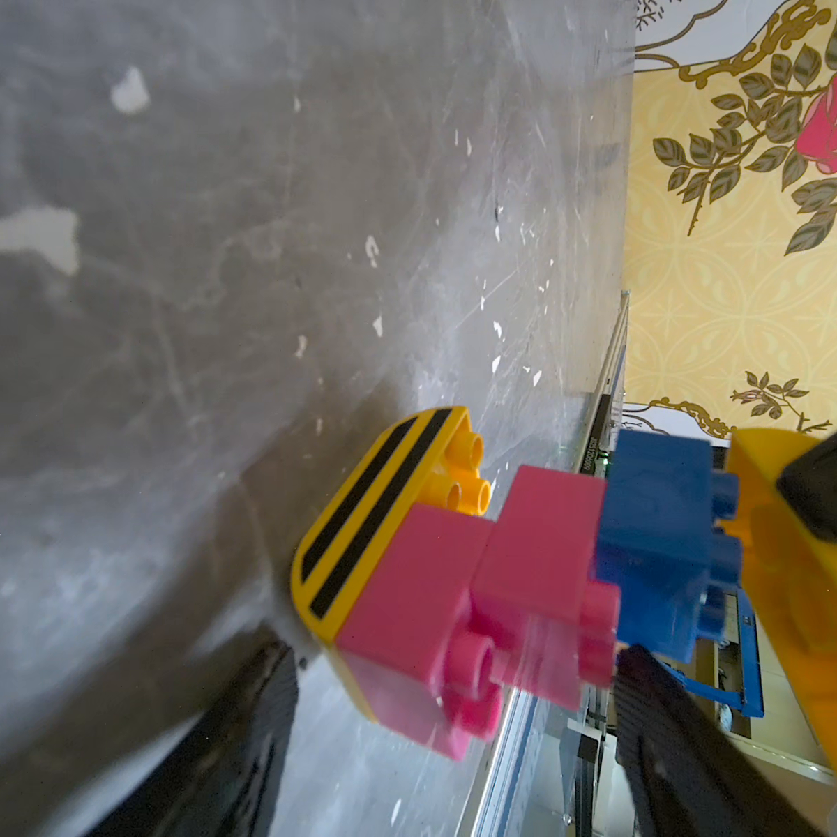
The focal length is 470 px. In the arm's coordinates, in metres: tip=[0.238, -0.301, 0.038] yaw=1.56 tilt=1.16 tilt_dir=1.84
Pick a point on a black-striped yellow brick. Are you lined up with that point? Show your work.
Black-striped yellow brick: at (375, 501)
Spot straight below the gripper: (446, 670)
Gap right in the picture ≈ 0.006 m (measured parallel to the ground, though from here the point appears left of the landing spot)
Gap up in the picture ≈ 0.029 m
Picture right, in the arm's axes = (cos(yaw), sin(yaw)) = (cos(1.56), sin(1.56)) = (0.011, 1.000)
Picture up, in the arm's axes = (-sin(yaw), cos(yaw)) = (-1.000, 0.011)
Move = gap right × picture right + gap up × picture up = 0.006 × (0.011, 1.000) + 0.029 × (-1.000, 0.011) = (-0.029, 0.006) m
New position = tip + move = (0.238, -0.301) + (-0.029, 0.006) = (0.209, -0.295) m
Length of the move = √((-0.029)² + 0.006²) = 0.030 m
Lined up (within 0.02 m)? 0.030 ≥ 0.02, so no
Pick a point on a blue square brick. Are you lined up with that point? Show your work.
Blue square brick: at (657, 536)
Spot straight below the gripper: (446, 670)
Gap right in the picture ≈ 0.014 m
Gap up in the picture ≈ 0.029 m
Picture right, in the arm's axes = (cos(yaw), sin(yaw)) = (cos(1.56), sin(1.56)) = (0.011, 1.000)
Picture up, in the arm's axes = (-sin(yaw), cos(yaw)) = (-1.000, 0.011)
Move = gap right × picture right + gap up × picture up = 0.014 × (0.011, 1.000) + 0.029 × (-1.000, 0.011) = (-0.029, 0.014) m
New position = tip + move = (0.238, -0.301) + (-0.029, 0.014) = (0.209, -0.287) m
Length of the move = √((-0.029)² + 0.014²) = 0.032 m
Lined up (within 0.02 m)? 0.032 ≥ 0.02, so no
